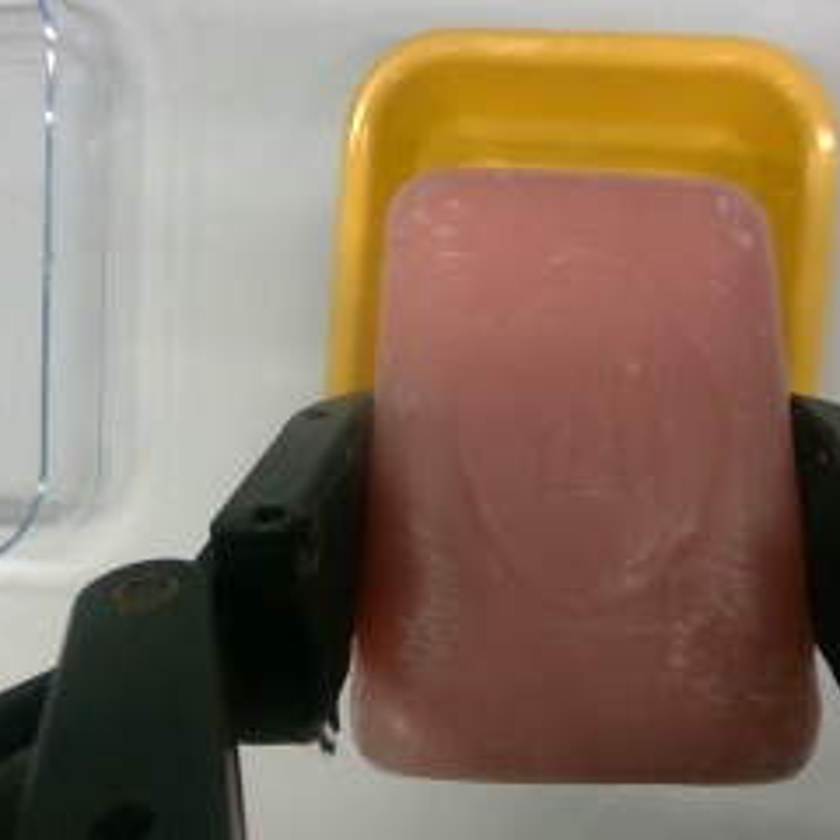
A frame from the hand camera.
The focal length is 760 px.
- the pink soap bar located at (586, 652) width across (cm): 5
